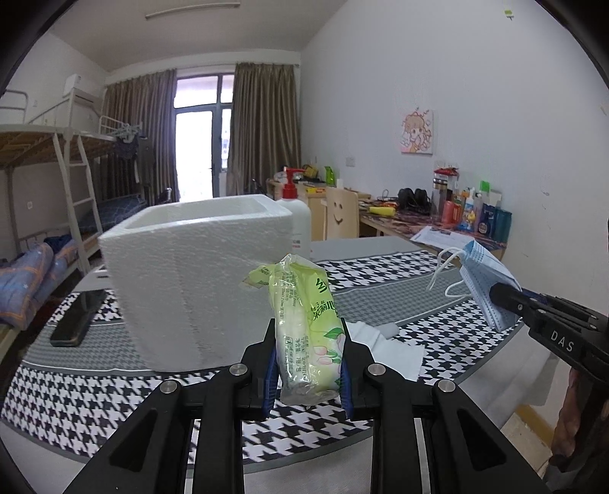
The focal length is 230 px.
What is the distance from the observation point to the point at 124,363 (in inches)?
8.14

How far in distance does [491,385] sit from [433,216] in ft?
3.362

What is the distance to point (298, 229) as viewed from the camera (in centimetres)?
40.0

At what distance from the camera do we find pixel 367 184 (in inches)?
73.64

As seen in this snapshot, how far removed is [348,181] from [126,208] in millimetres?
2812

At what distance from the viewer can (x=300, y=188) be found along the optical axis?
2144mm

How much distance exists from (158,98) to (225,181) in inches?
73.45

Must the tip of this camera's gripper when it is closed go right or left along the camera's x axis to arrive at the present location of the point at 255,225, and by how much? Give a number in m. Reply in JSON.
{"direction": "left", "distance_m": 0.040}

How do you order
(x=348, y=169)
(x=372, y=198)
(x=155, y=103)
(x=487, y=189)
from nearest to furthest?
(x=487, y=189) → (x=372, y=198) → (x=348, y=169) → (x=155, y=103)

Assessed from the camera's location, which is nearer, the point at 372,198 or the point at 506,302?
the point at 506,302

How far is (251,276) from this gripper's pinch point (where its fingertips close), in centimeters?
4.2

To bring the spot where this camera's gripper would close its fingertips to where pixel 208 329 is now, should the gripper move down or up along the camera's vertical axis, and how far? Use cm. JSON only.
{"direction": "down", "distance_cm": 2.7}

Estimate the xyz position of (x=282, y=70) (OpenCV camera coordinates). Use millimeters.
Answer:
(-387, -3131, 2806)

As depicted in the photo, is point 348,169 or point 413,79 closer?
point 413,79

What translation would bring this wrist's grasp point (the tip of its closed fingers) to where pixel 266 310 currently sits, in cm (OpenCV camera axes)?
(-3.8, 0.9, 8.8)

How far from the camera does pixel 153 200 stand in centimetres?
295.0

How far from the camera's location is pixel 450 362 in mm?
234

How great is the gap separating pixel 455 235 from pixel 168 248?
936 mm

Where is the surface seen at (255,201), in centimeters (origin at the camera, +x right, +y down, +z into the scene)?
(-6.3, -7.9, 28.0)

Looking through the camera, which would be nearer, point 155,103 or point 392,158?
point 392,158

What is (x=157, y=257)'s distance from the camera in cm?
16.2

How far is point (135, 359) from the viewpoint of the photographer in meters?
0.218

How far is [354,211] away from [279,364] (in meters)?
0.967

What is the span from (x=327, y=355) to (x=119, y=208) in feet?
11.307

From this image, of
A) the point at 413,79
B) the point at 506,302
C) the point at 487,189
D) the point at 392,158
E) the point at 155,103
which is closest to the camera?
the point at 506,302

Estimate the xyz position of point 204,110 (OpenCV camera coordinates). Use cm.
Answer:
(-162.2, -245.5, 285.9)

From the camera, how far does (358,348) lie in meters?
0.091
